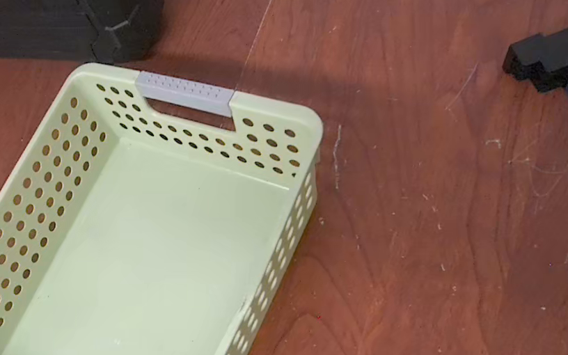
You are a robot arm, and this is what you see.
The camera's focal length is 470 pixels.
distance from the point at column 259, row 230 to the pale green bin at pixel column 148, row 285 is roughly ten centimetres
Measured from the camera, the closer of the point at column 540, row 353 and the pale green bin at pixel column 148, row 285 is the point at column 540, row 353.
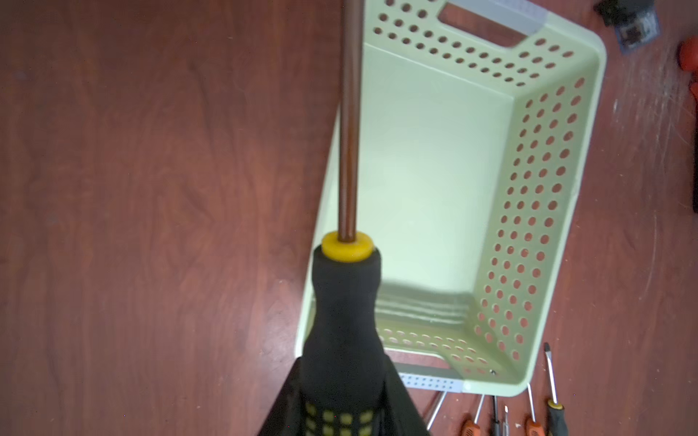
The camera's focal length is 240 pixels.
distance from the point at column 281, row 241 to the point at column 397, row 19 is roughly twenty-two centimetres
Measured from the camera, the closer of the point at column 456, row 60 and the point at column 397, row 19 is the point at column 397, row 19.
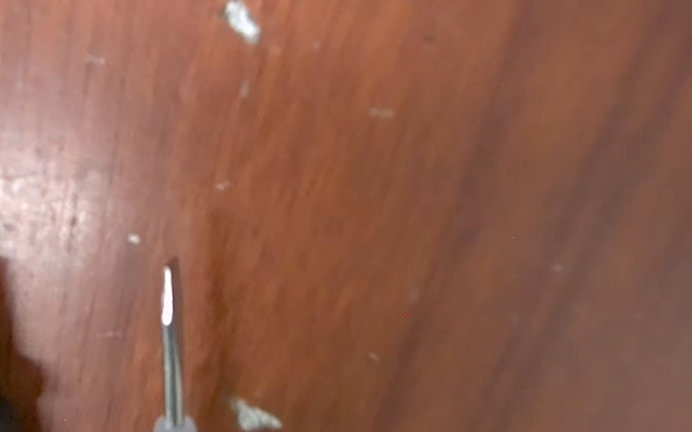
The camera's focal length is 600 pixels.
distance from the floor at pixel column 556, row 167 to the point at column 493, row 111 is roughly one centimetre
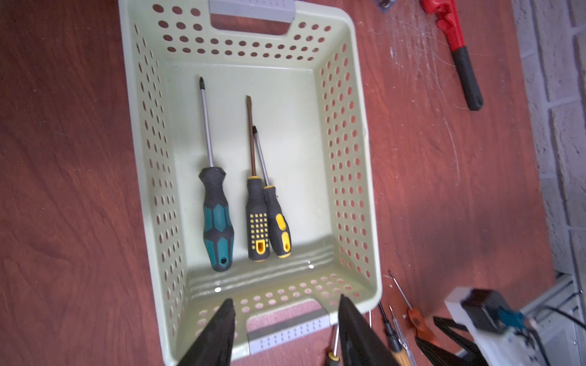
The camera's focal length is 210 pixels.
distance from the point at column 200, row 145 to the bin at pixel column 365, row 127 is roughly nineteen centimetres
